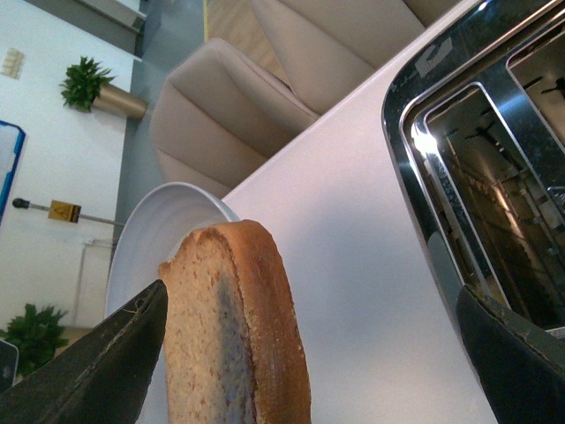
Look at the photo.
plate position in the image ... (x=150, y=230)
